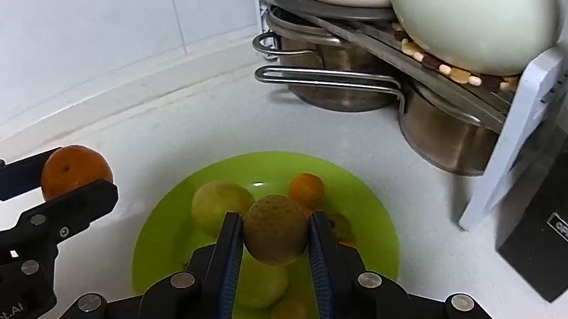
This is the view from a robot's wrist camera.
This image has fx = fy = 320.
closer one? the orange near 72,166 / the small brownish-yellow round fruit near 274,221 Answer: It looks like the small brownish-yellow round fruit is nearer.
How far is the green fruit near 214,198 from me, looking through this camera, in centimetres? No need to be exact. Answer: That's 24 centimetres.
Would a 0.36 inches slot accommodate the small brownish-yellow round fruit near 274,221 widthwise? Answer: Nope.
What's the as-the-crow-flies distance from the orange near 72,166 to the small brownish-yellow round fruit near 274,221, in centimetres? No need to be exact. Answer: I get 10 centimetres.
